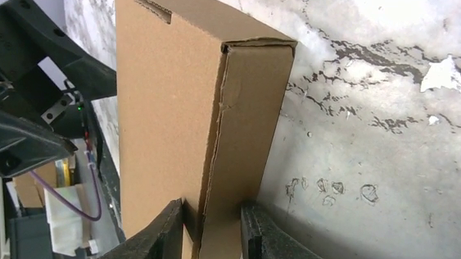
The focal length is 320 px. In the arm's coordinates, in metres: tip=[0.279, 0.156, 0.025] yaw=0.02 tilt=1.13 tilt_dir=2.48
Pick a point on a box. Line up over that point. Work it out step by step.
Box: pixel (203, 70)
Where the gripper would land: (246, 198)
Offset right in the image ≈ 0.020 m (measured in the arm's xy plane; from this camera angle, the point appears left of the landing spot)
Offset up in the image ≈ 0.060 m
Image right, in the arm's axes = (cos(yaw), sin(yaw)) = (cos(0.02), sin(0.02)) = (1.000, 0.020)
Image up, in the arm's axes = (-sin(yaw), cos(yaw)) = (-0.020, 1.000)
Move = offset right · image right + offset up · image up = 0.020 · (1.000, 0.020) + 0.060 · (-0.020, 1.000) = (0.019, 0.060) m
New position = tip + move = (0.279, 0.156) + (0.019, 0.060) = (0.298, 0.216) m
Distance to move = √(0.019² + 0.060²) = 0.063 m
Lined up to begin with (within 0.02 m)? 0.063 ≥ 0.02, so no
